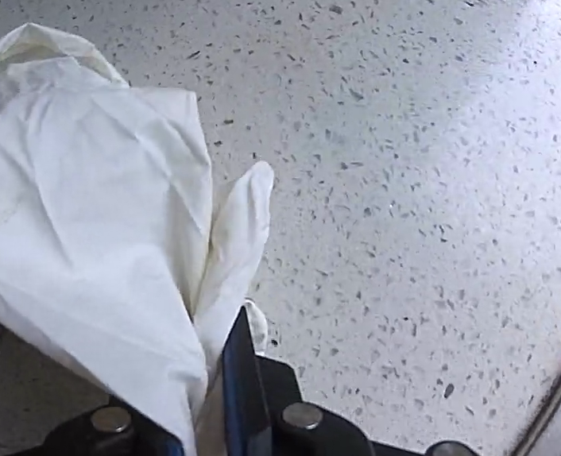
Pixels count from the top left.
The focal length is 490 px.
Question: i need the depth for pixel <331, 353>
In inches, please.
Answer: Depth: 5.9 in.

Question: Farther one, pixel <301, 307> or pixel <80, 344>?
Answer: Looks like pixel <301, 307>.

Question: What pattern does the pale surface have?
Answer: It is scattered with small, irregular grey flecks.

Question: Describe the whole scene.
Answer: A black gripper at the bottom edge holds a crumpled, white, thin item that fills much of the left side. Behind it is a pale speckled surface, brighter toward the upper right. A dark edge or strip runs diagonally across the lower right corner.

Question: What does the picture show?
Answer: A black gripper is holding a wrinkled white item, which looks like a glove, above a speckled light surface.

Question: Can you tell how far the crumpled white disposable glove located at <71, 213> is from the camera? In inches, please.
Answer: Looks like 4.0 in.

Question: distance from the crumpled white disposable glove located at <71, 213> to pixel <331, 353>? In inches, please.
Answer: My estimate is 3.6 in.

